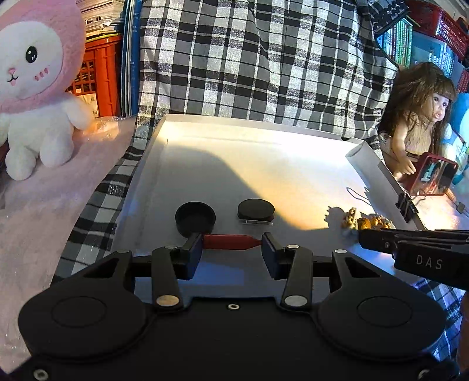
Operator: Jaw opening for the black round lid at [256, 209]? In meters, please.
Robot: 0.034
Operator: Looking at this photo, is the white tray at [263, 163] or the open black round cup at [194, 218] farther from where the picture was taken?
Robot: white tray
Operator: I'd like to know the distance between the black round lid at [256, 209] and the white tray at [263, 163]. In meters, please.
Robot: 0.078
